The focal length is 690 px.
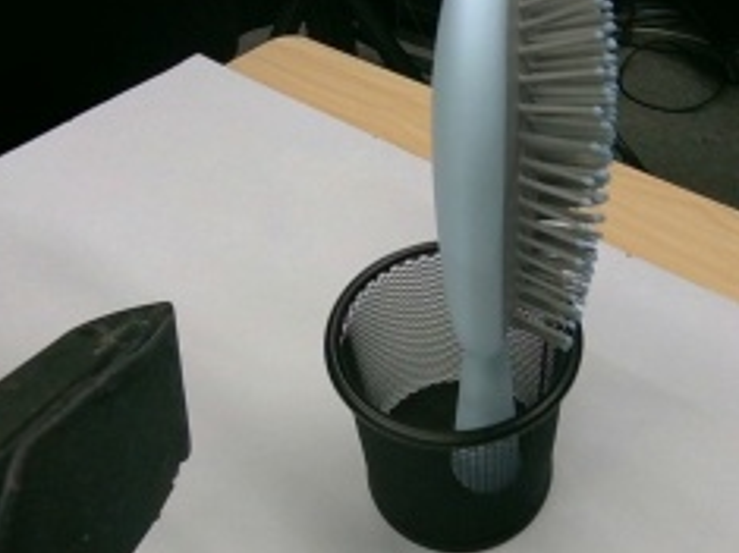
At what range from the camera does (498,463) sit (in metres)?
0.23

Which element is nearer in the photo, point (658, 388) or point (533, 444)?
point (533, 444)

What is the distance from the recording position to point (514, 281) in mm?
171

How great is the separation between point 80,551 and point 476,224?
106mm

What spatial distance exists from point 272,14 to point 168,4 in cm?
31.8

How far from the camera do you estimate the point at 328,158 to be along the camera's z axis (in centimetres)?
47.7

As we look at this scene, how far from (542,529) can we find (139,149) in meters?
0.38

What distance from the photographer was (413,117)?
53.7 cm

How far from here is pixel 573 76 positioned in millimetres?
142

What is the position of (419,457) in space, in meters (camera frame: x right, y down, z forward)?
(0.017, 0.060, 0.225)

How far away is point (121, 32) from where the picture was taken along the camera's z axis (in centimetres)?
135.6

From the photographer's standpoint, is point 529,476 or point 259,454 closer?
point 529,476

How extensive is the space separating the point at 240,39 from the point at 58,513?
1.73 metres

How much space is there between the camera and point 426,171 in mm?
455

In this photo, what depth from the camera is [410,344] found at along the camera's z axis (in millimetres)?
299

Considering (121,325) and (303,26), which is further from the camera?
(303,26)

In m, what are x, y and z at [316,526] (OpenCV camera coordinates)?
(-0.022, 0.108, 0.298)

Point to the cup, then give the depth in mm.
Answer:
(422,482), 240 mm

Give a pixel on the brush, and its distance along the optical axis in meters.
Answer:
[498, 171], 0.145 meters
